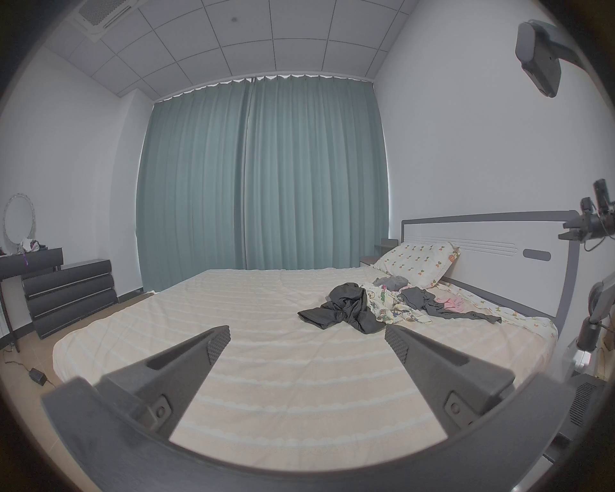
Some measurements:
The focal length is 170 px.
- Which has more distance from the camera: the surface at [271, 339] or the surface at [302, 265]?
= surface at [302, 265]
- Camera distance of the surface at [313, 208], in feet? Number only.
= 5.8
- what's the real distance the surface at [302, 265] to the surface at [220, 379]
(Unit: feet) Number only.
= 5.0
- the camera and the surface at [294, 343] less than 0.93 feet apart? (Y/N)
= N
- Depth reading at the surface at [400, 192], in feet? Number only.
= 5.1
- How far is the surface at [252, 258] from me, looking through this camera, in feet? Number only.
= 5.8
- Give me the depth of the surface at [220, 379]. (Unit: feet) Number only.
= 1.0
